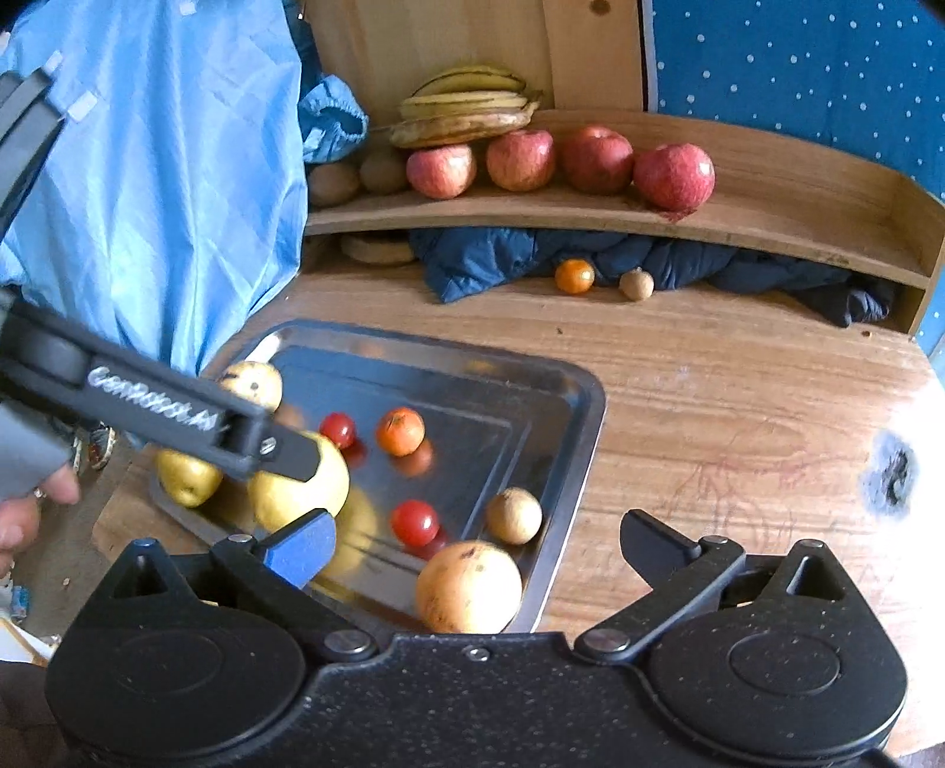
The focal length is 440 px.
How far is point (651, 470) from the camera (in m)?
0.237
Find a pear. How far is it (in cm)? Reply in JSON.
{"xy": [188, 478], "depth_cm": 23.2}
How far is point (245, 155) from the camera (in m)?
0.348
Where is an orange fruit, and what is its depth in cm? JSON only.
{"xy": [576, 273], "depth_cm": 34.7}
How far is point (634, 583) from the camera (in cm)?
19.5
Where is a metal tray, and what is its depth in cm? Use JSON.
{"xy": [507, 419], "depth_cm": 27.7}
